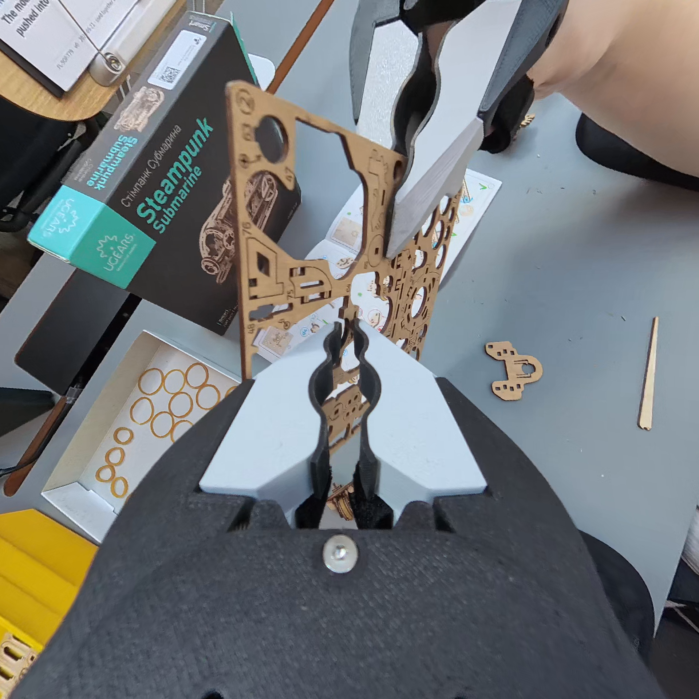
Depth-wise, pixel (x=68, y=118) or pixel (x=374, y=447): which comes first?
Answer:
Pixel (x=374, y=447)
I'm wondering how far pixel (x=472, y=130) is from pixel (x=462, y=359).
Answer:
Around 20.8 centimeters
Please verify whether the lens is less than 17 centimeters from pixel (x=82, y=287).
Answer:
No
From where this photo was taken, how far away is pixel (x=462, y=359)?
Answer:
Around 29.2 centimeters
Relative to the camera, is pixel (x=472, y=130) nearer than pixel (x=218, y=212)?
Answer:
Yes
